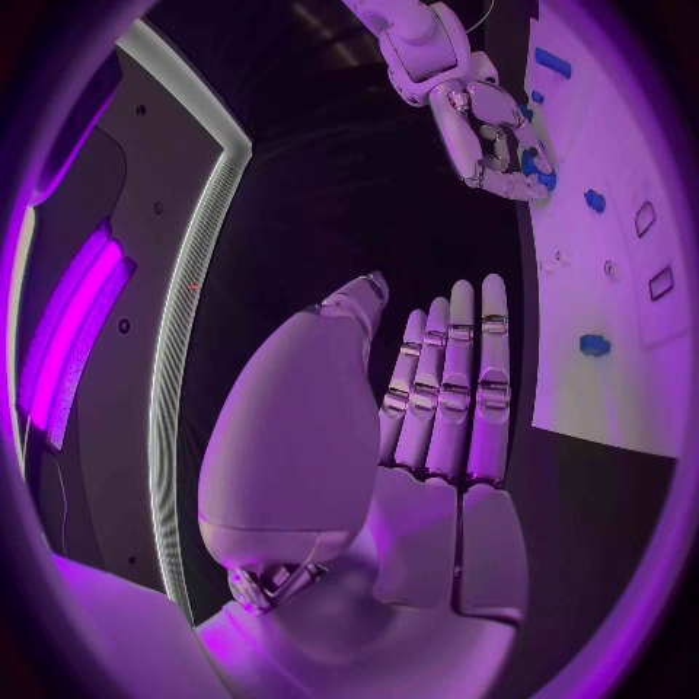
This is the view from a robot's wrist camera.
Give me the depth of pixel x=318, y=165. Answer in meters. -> 0.907
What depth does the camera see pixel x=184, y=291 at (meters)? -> 1.117
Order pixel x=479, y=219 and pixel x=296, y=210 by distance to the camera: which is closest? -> pixel x=479, y=219
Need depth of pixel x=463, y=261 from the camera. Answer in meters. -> 0.563
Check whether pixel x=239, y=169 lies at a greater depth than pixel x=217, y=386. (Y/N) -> Y.
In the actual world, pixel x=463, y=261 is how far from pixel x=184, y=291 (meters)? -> 1.703
